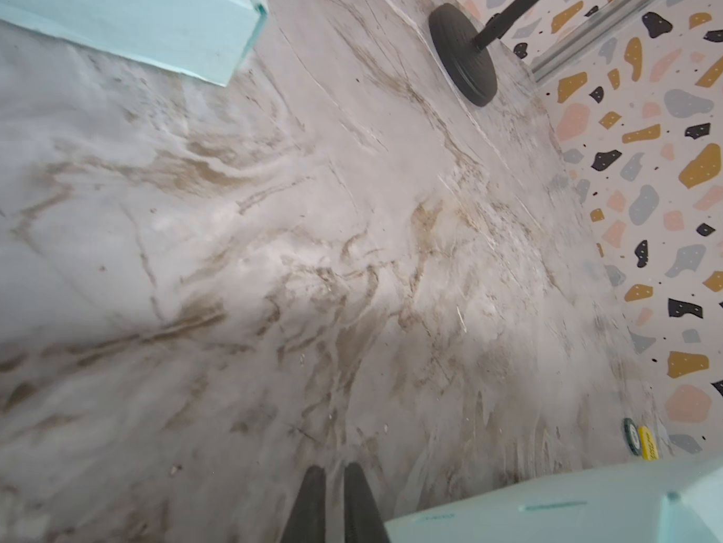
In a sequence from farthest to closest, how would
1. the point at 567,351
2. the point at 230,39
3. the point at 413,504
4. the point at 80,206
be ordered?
the point at 567,351, the point at 413,504, the point at 230,39, the point at 80,206

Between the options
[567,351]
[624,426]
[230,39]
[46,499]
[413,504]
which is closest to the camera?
[46,499]

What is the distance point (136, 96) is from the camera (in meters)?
0.144

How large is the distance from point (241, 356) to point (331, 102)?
0.554 ft

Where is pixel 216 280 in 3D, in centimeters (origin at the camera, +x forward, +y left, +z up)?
(14.2, 6.1, -0.4)

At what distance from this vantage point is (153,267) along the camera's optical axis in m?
0.127

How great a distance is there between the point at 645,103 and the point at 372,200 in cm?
66.7

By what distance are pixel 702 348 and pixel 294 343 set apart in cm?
73.4

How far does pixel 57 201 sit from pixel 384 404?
16.2 cm

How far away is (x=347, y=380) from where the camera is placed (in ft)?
0.569

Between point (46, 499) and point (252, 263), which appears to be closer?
point (46, 499)

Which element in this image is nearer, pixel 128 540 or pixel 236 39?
pixel 128 540

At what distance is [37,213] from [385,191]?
0.615ft

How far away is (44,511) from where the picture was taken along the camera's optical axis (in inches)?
3.43

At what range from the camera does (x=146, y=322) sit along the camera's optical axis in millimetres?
119

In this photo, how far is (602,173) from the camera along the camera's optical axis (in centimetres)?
69.0

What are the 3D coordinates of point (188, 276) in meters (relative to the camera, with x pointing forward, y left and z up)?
(0.135, 0.069, -0.002)

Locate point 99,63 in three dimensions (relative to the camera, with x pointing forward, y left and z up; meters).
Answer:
(0.137, 0.105, 0.078)

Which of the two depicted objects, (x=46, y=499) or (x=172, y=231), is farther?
(x=172, y=231)

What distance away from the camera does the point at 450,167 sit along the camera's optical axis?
330 millimetres

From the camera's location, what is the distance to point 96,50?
0.451ft

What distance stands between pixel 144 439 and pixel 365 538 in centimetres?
8.3

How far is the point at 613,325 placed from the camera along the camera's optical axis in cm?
54.8
